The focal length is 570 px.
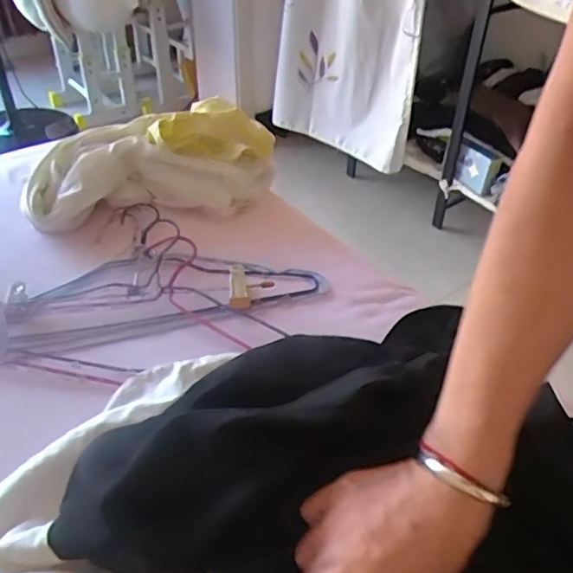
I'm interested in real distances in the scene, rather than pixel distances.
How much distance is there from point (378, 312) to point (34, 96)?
5.976 ft

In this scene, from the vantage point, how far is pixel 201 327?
593 mm

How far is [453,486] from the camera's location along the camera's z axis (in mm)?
346

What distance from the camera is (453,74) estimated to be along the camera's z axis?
1839mm

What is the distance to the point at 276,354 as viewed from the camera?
508 mm

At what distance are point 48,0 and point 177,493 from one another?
5.845ft

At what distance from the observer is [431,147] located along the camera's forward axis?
1.576 meters

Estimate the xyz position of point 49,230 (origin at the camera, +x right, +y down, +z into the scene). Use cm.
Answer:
(-29.0, -6.8, 70.1)

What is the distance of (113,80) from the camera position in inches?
79.47

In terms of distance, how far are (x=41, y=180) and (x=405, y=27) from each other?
39.96 inches

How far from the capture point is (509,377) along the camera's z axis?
328 millimetres

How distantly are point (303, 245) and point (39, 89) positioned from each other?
1.727 metres

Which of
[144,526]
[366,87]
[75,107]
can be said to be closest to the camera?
[144,526]

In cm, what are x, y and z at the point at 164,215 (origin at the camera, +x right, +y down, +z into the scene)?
(-15.2, -8.9, 71.2)

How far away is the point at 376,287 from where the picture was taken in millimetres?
660

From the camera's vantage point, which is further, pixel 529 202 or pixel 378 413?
pixel 378 413

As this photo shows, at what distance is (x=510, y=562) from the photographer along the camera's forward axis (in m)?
0.377

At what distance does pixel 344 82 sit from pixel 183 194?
0.985 m

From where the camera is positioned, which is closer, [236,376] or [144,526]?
[144,526]

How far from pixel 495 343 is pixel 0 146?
193.7 cm

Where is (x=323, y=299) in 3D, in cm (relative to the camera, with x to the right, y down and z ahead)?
(4.0, 1.5, 62.3)

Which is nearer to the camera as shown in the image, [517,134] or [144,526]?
[144,526]

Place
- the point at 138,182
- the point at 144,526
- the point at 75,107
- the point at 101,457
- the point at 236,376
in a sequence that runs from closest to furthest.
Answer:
the point at 144,526
the point at 101,457
the point at 236,376
the point at 138,182
the point at 75,107
